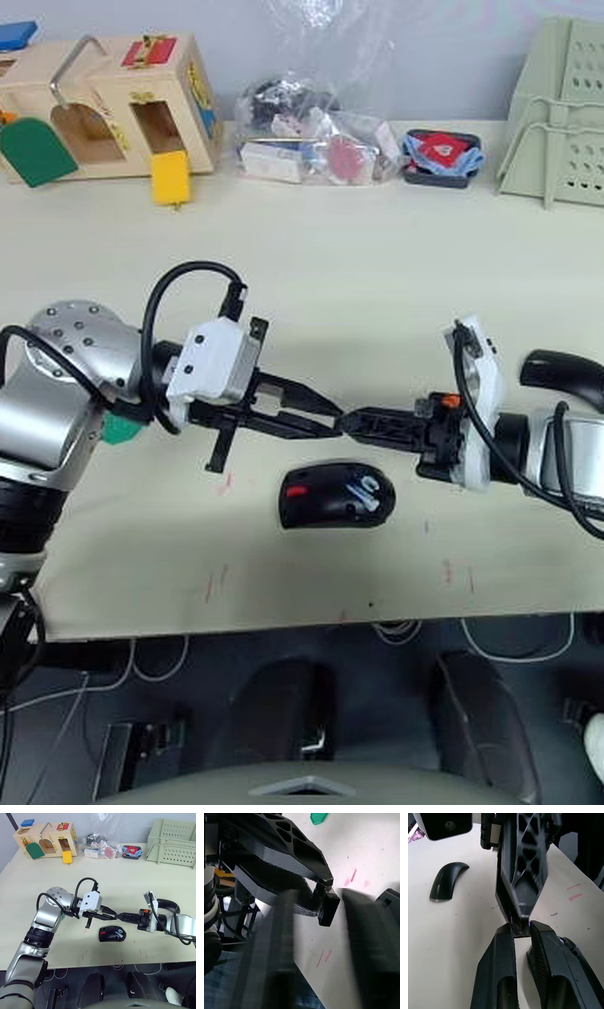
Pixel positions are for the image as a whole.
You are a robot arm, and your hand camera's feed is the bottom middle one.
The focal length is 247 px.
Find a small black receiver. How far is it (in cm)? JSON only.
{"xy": [327, 906], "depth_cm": 10.7}
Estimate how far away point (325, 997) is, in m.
0.247
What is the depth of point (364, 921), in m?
0.072
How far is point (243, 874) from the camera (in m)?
0.139
